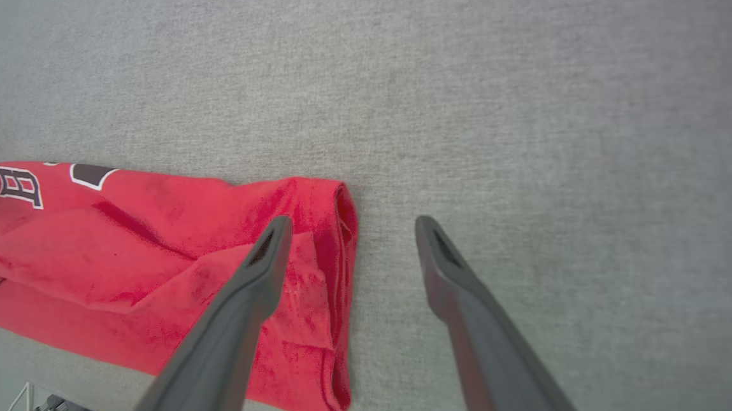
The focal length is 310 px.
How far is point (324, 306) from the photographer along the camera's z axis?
0.139 meters

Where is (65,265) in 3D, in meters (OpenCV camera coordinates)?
(-0.188, 0.038, 0.179)

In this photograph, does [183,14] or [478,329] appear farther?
[183,14]

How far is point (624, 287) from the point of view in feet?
0.401

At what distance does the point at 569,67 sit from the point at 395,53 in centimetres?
7.6

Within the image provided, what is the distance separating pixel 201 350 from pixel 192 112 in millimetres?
161

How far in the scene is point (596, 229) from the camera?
0.413 feet

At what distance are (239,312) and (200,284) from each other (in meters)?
0.100

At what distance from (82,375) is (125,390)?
4.5 cm

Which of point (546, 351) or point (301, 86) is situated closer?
point (546, 351)

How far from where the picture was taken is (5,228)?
199 millimetres

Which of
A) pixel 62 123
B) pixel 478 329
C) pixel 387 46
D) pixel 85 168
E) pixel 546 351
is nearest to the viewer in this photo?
pixel 478 329

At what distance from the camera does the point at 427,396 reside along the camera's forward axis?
0.136 meters

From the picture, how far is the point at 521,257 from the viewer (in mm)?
131

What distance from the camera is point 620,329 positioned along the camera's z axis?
0.397ft

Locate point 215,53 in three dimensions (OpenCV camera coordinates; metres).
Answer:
(-0.091, -0.092, 0.183)

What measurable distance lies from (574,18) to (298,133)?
0.136m

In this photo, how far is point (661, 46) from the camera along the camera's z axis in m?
0.129

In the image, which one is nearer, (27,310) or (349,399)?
(349,399)

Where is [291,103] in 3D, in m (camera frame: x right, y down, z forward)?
(-0.040, -0.054, 0.164)

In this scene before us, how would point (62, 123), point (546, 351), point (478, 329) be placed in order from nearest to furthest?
point (478, 329), point (546, 351), point (62, 123)

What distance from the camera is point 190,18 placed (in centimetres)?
19.4

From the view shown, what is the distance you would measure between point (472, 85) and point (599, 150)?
58mm
